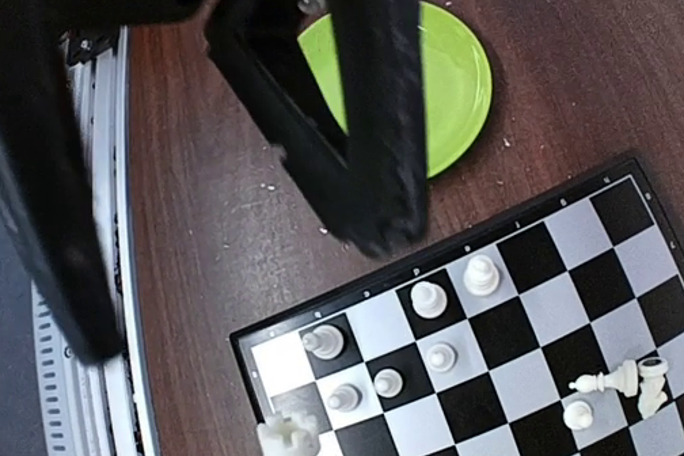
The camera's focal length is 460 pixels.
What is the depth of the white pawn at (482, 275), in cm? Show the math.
Actual size ≈ 2.2 cm
Edges: (482, 255), (482, 296)
Apparent size = 296 - 255 = 41 px
Depth = focal length * actual size / apparent size = 460 * 2.2 / 41 = 24.7 cm
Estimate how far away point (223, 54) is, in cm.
10.1
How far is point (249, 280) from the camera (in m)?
0.310
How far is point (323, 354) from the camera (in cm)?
25.7
